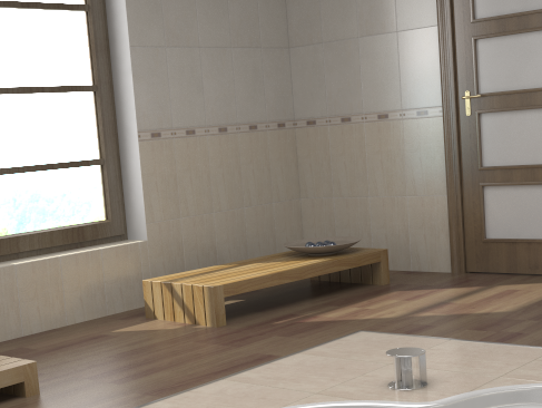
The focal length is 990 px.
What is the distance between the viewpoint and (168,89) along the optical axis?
6.20m

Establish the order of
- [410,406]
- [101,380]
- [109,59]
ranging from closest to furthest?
[410,406] < [101,380] < [109,59]

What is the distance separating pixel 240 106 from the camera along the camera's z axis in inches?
264

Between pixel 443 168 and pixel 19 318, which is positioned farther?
pixel 443 168

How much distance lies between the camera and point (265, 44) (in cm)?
690

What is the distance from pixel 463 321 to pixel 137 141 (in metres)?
2.30

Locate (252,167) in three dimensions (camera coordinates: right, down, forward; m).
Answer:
(-0.13, -0.25, 6.78)

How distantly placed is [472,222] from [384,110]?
3.14 feet

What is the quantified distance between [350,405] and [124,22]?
326 cm

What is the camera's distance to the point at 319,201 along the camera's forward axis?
23.2 feet

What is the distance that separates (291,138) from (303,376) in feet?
10.8

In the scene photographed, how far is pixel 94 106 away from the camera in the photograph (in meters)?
5.98

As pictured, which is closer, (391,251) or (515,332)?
(515,332)

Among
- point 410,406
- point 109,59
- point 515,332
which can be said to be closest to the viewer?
point 410,406

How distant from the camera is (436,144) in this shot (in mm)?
6402

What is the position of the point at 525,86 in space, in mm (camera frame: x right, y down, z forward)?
(1518, -697, 6006)

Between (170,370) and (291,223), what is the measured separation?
2.93 meters

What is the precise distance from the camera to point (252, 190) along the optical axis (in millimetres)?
6779

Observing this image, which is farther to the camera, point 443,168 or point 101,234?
point 443,168

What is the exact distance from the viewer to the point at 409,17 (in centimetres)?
644

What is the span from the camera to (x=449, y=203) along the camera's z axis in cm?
636

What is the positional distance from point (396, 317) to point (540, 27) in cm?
201

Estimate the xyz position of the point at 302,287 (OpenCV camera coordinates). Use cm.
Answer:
(20, 53, 631)
